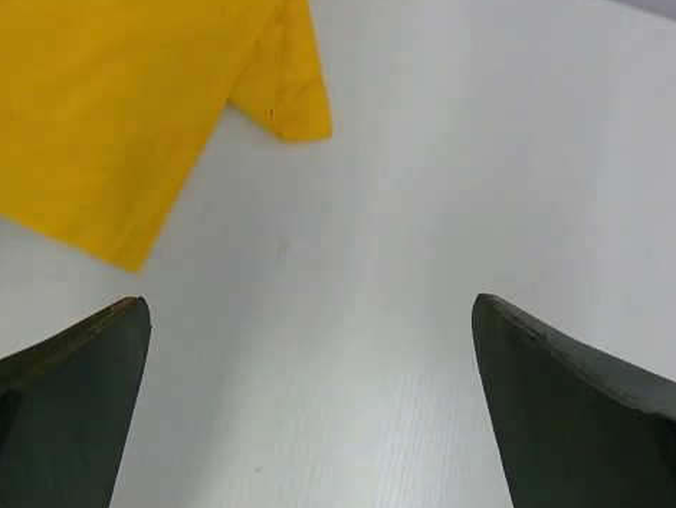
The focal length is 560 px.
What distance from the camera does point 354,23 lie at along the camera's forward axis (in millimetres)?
399

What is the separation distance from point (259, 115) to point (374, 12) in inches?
4.68

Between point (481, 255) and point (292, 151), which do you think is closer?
point (292, 151)

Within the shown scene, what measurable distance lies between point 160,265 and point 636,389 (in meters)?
0.315

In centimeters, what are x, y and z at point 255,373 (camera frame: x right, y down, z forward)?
(-5.4, 7.8, 36.8)

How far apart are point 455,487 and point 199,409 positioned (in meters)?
0.184

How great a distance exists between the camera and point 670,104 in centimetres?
46.0

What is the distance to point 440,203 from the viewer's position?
0.406 meters

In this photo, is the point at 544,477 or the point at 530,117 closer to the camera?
the point at 544,477

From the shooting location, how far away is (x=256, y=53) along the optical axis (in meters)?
0.369

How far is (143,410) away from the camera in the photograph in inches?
13.79

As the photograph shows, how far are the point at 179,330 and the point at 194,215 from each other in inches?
2.97

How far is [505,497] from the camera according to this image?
15.89 inches

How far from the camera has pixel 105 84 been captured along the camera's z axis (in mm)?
353

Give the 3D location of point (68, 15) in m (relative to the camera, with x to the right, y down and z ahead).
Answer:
(-0.175, -0.155, 0.347)

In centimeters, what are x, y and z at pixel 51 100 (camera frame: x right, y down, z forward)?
(-18.4, -9.9, 34.5)

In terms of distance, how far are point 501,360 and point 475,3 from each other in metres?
0.369

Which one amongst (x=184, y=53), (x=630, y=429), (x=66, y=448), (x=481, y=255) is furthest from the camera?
(x=481, y=255)

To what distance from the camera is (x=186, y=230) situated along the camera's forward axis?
0.363 m

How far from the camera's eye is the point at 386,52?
404mm

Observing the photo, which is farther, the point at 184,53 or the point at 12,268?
the point at 184,53

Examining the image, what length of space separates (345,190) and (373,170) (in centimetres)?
2.5

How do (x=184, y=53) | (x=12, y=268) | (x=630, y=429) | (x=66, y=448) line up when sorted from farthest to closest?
(x=184, y=53), (x=12, y=268), (x=66, y=448), (x=630, y=429)
